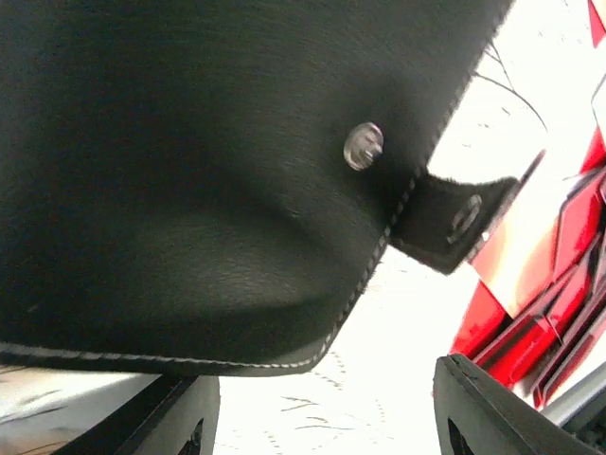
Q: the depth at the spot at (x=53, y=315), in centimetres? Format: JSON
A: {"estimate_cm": 6.9}
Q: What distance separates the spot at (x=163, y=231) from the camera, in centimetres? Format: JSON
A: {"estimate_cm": 7.3}
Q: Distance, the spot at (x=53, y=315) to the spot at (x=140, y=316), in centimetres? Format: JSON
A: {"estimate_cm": 1.4}
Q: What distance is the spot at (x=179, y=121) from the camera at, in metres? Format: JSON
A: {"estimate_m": 0.068}
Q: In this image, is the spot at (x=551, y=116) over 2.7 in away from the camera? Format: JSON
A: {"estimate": true}
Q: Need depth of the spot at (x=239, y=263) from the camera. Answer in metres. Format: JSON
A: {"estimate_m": 0.084}
